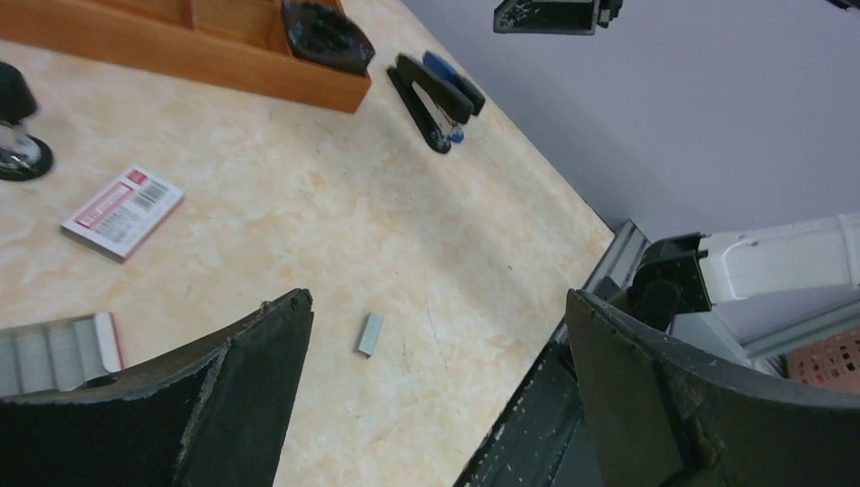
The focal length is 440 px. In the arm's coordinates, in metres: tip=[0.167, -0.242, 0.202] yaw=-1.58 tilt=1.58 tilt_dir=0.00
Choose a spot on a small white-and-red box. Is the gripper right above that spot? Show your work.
Small white-and-red box: pixel (121, 215)
Spot straight below the gripper: (273, 446)
Error right in the image: about -0.138 m
Error up in the image: about 0.120 m
Image right, in the arm's axes = (cos(yaw), sin(yaw)) = (cos(-1.58), sin(-1.58)) = (-0.009, -1.000)
Image up, in the arm's axes = (-sin(yaw), cos(yaw)) = (1.000, -0.009)
Move = error right * image right + error up * image up = -0.138 * (-0.009, -1.000) + 0.120 * (1.000, -0.009) = (0.121, 0.137) m
Goal = tip + move = (0.167, -0.242) + (0.121, 0.137) = (0.288, -0.105) m
Distance to move = sqrt(0.121^2 + 0.137^2) = 0.183 m
Lined up (within 0.02 m)? 0.183 >= 0.02, so no
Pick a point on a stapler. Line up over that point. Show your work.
Stapler: pixel (443, 100)
Spot straight below the gripper: (273, 446)
Error right in the image: about 0.093 m
Error up in the image: about 0.409 m
Image right, in the arm's axes = (cos(yaw), sin(yaw)) = (cos(-1.58), sin(-1.58)) = (-0.009, -1.000)
Image up, in the arm's axes = (-sin(yaw), cos(yaw)) = (1.000, -0.009)
Move = error right * image right + error up * image up = 0.093 * (-0.009, -1.000) + 0.409 * (1.000, -0.009) = (0.408, -0.097) m
Goal = tip + move = (0.167, -0.242) + (0.408, -0.097) = (0.575, -0.339) m
Distance to move = sqrt(0.408^2 + (-0.097)^2) = 0.419 m
Lined up to begin with (within 0.02 m)? 0.419 >= 0.02, so no
